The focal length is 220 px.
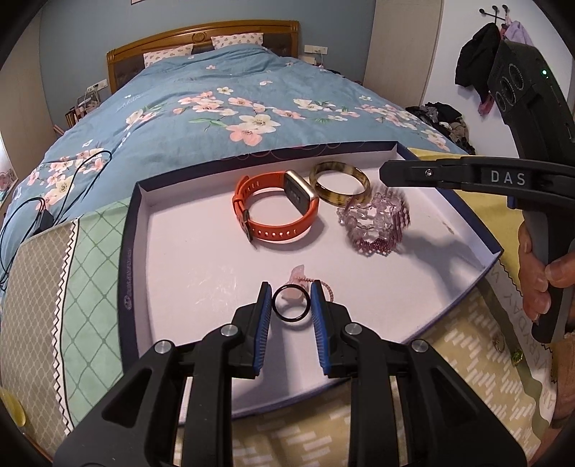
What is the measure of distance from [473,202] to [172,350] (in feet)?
1.153

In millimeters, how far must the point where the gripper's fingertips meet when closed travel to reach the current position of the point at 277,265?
26

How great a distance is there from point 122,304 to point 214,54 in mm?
1878

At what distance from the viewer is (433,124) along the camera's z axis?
119.3 centimetres

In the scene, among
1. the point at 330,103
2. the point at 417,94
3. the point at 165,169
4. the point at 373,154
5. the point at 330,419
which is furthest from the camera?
the point at 417,94

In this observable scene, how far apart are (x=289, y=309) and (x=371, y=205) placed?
0.108 meters

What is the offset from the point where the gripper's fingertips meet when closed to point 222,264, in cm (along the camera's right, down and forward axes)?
(-4.8, -1.2, 2.0)

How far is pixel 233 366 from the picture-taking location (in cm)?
6.5

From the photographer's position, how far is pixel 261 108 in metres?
0.524

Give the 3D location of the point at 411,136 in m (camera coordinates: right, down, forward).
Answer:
(0.371, -0.291, 0.559)

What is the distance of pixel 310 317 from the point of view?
130 mm

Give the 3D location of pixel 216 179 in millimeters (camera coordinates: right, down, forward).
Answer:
(-67, -47, 191)

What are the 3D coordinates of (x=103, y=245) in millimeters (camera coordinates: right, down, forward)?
(-171, 13, 148)

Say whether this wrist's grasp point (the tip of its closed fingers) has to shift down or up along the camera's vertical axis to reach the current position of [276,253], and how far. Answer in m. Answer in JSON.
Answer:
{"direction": "up", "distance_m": 0.019}

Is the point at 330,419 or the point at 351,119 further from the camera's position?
the point at 351,119

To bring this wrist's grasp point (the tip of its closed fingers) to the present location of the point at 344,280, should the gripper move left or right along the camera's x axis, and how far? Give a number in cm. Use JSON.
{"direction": "right", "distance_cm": 3.8}

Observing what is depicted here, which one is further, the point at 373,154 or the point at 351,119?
the point at 351,119

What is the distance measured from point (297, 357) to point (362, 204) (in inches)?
5.21

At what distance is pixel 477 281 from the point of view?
0.378ft

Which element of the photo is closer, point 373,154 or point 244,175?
point 244,175

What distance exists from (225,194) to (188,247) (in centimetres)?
6.4

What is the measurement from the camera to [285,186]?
7.56 inches

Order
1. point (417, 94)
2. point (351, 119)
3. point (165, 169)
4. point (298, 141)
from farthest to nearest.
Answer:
point (417, 94), point (351, 119), point (298, 141), point (165, 169)

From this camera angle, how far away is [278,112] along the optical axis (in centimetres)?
53.2

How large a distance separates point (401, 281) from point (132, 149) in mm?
498

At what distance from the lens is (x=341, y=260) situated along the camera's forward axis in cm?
15.9

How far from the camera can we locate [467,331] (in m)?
0.120
